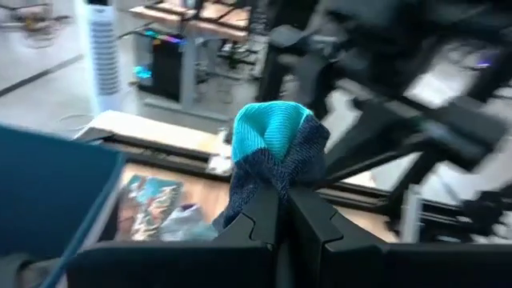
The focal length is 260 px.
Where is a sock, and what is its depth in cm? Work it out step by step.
Position in the image: (280, 134)
Endpoints: (233, 161), (320, 179)
Span in pixels = √((320 - 233)² + (179 - 161)²) = 89 px
Physical span ≈ 3.7 cm
Depth = focal length · physical span / span in pixels = 260 · 3.7 / 89 = 10.8 cm
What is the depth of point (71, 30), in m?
3.19
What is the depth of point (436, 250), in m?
0.03
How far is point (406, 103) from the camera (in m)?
0.17
